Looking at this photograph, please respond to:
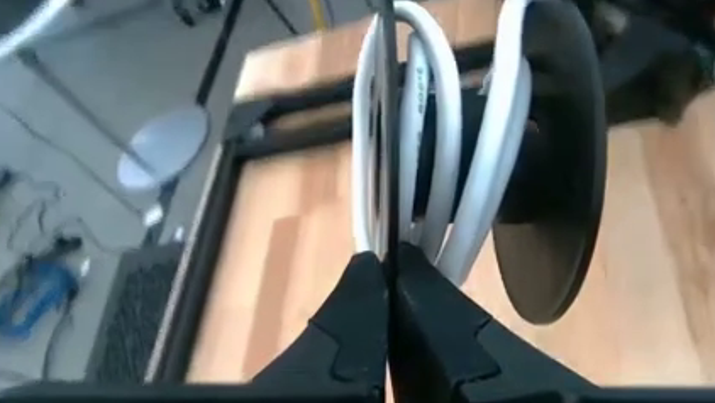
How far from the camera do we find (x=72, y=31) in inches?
116.68

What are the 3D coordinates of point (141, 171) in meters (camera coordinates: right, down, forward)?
(-0.774, -0.106, 1.931)

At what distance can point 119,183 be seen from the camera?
1.968 meters

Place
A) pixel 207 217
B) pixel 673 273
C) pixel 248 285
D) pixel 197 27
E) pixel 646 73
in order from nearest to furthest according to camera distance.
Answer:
1. pixel 646 73
2. pixel 673 273
3. pixel 248 285
4. pixel 207 217
5. pixel 197 27

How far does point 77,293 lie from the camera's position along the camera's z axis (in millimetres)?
1724

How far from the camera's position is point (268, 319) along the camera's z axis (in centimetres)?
44.5

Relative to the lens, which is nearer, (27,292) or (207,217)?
(207,217)

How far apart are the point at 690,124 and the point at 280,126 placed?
1.170 feet

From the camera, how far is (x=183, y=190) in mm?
1806

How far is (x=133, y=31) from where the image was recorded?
2.645 metres

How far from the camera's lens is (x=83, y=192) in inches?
80.01

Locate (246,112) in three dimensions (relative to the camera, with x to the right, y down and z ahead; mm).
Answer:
(-118, -94, 574)

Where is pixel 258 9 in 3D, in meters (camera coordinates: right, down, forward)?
(-0.419, -0.811, 2.271)

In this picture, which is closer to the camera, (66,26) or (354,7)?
(354,7)

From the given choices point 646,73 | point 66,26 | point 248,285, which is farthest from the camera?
point 66,26

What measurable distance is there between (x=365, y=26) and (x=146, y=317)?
48.6 cm

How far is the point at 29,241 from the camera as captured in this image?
6.532ft

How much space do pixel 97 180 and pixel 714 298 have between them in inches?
82.45

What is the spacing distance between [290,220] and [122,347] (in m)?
0.397

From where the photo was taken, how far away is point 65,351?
5.262 ft

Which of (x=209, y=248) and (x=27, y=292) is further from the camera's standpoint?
(x=27, y=292)

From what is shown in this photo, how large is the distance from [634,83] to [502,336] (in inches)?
8.10
